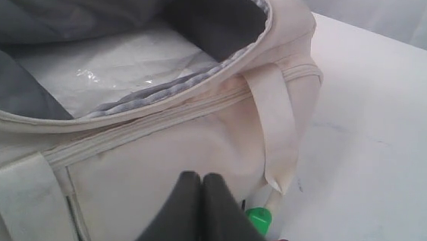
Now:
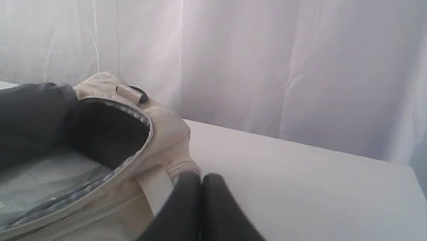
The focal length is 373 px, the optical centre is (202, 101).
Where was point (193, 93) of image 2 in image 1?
out of view
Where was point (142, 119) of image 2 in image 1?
[259, 3]
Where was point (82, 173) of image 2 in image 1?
[180, 57]
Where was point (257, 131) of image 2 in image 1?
[383, 32]
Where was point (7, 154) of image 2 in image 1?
[103, 24]
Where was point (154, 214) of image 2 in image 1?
[261, 122]
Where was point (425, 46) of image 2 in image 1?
out of view
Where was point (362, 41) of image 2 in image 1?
out of view
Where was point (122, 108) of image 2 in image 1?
out of view
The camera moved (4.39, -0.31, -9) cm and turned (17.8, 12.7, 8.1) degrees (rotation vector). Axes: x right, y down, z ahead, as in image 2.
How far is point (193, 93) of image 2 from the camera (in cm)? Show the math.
In image 1: out of view, so can't triangulate
Depth by eye ≈ 90.1 cm
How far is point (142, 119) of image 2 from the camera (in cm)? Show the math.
In image 1: (259, 3)
Lens distortion: small
Without the rotation = (259, 3) rotated by (-17.8, -12.7, -8.1) degrees = (169, 120)
Parallax in x = 169 − 142 = 27 px
Pixels from centre = 169 − 202 = -33 px
Depth = (focal length × move right − pixels from centre × move ahead) ÷ parallax = (373 × 4.39 − (-33) × (-9)) ÷ 27 = (1637.47 − 297) ÷ 27 = 1340.47 ÷ 27 = 49.6 cm
